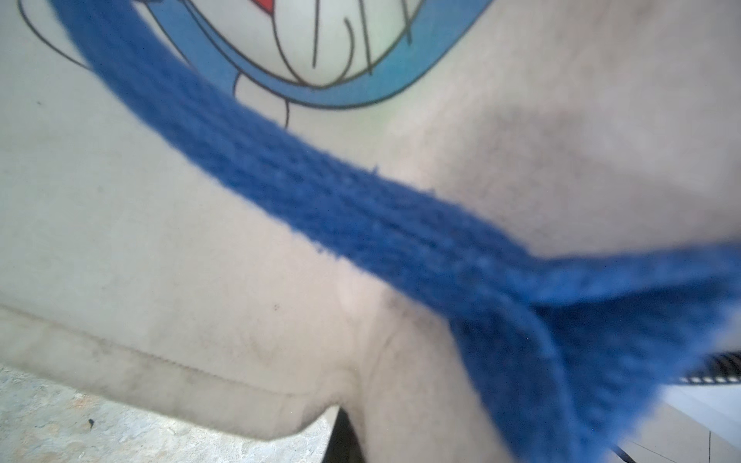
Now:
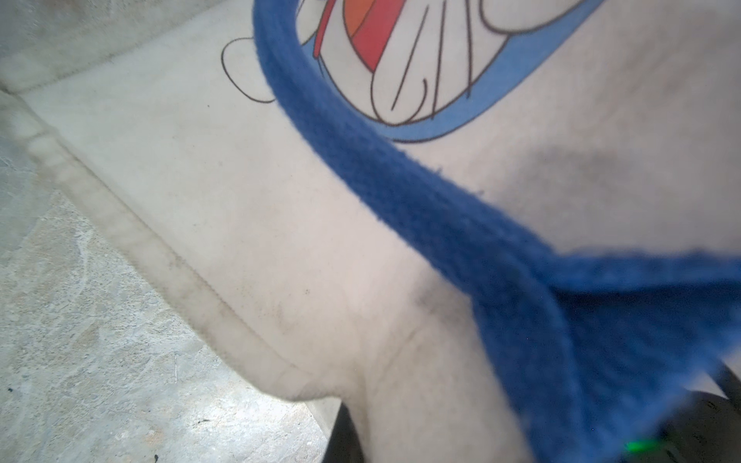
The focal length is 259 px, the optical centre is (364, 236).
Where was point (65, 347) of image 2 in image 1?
out of view
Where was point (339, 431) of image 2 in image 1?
on the gripper
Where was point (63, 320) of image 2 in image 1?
out of view
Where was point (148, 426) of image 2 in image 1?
[70, 389]
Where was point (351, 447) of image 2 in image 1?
on the gripper
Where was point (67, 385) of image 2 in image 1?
out of view
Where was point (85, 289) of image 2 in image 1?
out of view
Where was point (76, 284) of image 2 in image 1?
out of view
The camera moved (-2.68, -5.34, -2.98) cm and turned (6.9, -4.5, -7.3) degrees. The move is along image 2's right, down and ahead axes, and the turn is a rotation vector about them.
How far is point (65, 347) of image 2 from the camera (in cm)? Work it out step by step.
In image 1: out of view, so can't triangulate
Depth by eye ≈ 20.3 cm
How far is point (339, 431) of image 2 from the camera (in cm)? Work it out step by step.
In image 1: it moves with the camera, so can't triangulate
Depth by eye ≈ 7.0 cm
